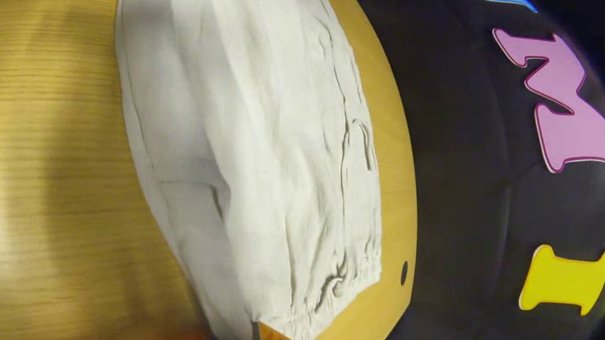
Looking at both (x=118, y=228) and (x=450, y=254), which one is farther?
(x=450, y=254)

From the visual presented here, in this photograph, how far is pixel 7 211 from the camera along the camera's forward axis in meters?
0.054

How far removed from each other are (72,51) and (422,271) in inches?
33.93

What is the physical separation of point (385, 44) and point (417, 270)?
0.770 meters

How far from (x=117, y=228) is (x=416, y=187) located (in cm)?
75.1

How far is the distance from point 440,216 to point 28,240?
0.791 metres

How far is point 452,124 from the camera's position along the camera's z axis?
624mm

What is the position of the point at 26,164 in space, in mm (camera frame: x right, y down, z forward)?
(-109, -9, 64)

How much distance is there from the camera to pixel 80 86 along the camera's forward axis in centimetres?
8.8

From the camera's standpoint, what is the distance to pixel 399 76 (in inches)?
28.53

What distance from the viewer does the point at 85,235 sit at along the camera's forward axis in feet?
0.270

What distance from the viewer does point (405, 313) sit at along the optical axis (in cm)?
64.5

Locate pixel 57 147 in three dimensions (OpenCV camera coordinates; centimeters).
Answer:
(-10.1, -1.7, 7.7)

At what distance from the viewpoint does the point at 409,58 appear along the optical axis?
683 mm

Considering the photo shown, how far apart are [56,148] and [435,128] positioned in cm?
76.7

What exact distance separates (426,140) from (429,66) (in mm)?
239

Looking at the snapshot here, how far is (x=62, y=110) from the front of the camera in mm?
80

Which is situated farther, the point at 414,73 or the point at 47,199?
the point at 414,73

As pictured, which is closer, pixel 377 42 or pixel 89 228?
pixel 89 228

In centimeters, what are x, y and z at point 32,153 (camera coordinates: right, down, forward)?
(-10.7, -1.5, 6.7)

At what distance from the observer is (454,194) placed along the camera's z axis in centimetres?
63.5
